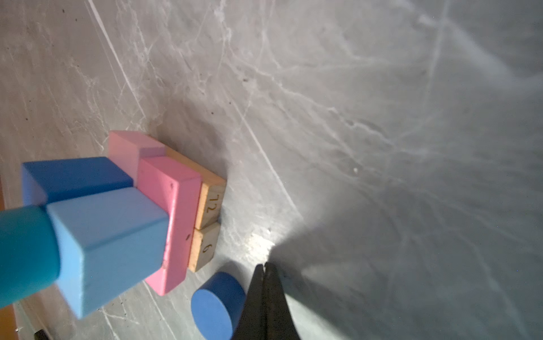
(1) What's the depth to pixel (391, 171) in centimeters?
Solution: 6.9 cm
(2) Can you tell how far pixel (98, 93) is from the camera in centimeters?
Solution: 16.3 cm
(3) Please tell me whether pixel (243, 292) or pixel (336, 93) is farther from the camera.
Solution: Pixel (243, 292)
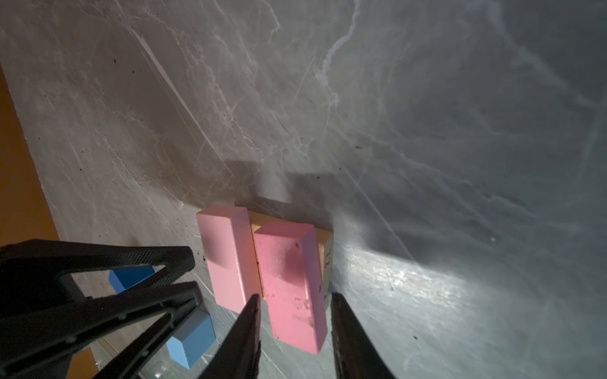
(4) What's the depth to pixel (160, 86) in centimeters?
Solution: 16.2 cm
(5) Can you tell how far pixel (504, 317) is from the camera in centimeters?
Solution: 8.9 cm
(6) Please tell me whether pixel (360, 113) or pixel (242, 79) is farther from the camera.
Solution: Pixel (242, 79)
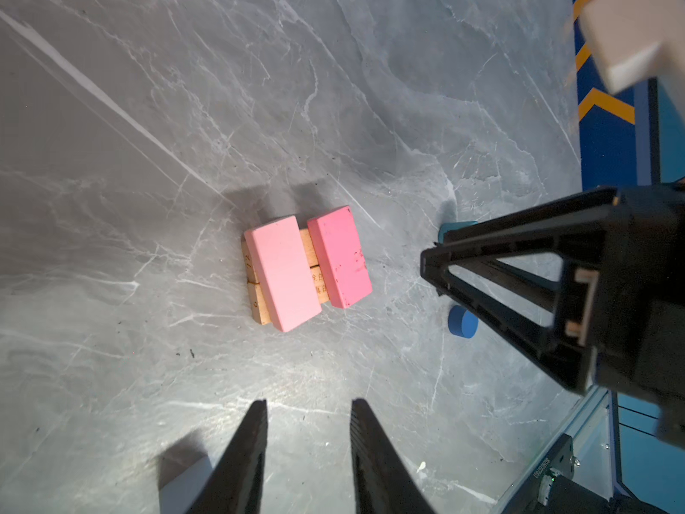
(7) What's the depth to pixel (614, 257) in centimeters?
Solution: 10.8 cm
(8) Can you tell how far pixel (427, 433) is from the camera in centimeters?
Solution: 30.3 cm
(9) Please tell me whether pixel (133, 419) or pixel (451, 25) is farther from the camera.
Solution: Pixel (451, 25)
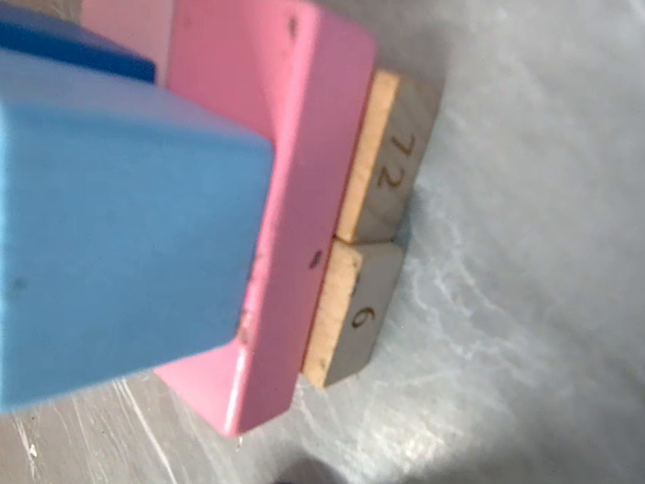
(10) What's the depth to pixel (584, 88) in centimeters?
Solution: 6.4 cm
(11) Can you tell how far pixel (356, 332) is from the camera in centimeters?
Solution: 8.1 cm
